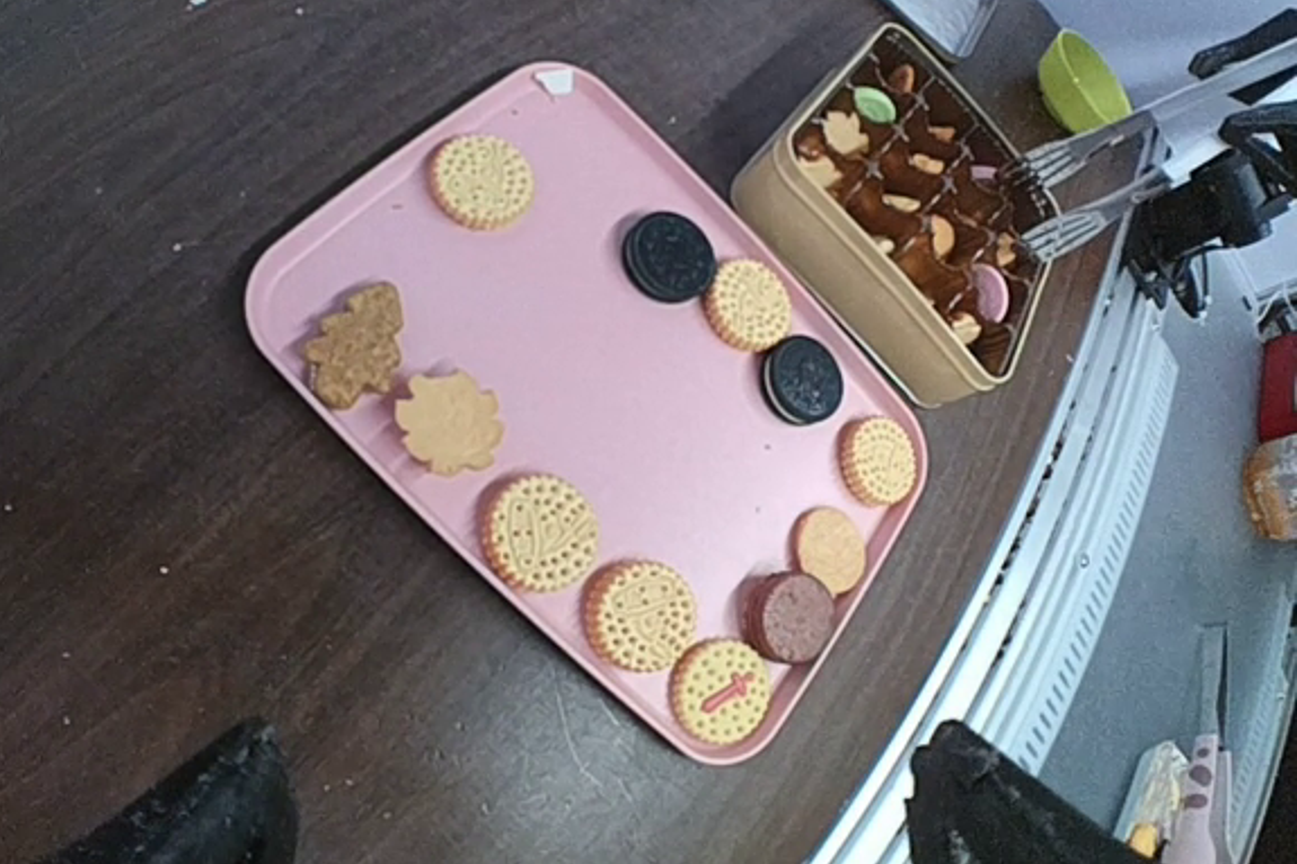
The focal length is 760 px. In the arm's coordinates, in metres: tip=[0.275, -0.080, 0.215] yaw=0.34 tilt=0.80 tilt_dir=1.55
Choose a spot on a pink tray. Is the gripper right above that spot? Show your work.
Pink tray: pixel (623, 393)
Where the gripper would land: (421, 668)
Offset right in the picture ≈ 0.085 m
Offset up in the picture ≈ 0.123 m
Picture right, in the arm's axes = (cos(yaw), sin(yaw)) = (cos(0.34), sin(0.34)) = (0.943, 0.333)
Picture up, in the arm's axes = (-sin(yaw), cos(yaw)) = (-0.333, 0.943)
Move = offset right * picture right + offset up * picture up = 0.085 * (0.943, 0.333) + 0.123 * (-0.333, 0.943) = (0.039, 0.144) m
Target = tip + move = (0.275, -0.080) + (0.039, 0.144) = (0.314, 0.064) m
Length of the move = sqrt(0.039^2 + 0.144^2) = 0.149 m
Lined up (within 0.02 m)? 0.149 >= 0.02, so no
